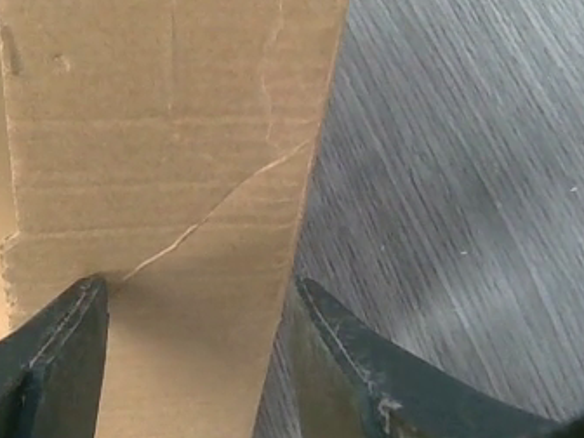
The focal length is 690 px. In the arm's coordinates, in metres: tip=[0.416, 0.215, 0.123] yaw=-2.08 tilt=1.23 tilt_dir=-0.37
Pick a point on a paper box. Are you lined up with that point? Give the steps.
Paper box: at (26, 58)
Spot straight below the gripper: (192, 288)
Gap right in the picture ≈ -0.009 m
Gap up in the picture ≈ 0.030 m
Picture right, in the arm's axes = (cos(yaw), sin(yaw)) = (cos(-2.08), sin(-2.08)) = (-0.487, -0.873)
Picture up, in the arm's axes = (-sin(yaw), cos(yaw)) = (0.873, -0.487)
Move = gap right · picture right + gap up · picture up = -0.009 · (-0.487, -0.873) + 0.030 · (0.873, -0.487) = (0.031, -0.007) m
Target = tip + move = (0.416, 0.215) + (0.031, -0.007) = (0.447, 0.208) m
Distance to move = √(0.031² + (-0.007)²) = 0.032 m
Lined up (within 0.02 m)? 0.032 ≥ 0.02, so no
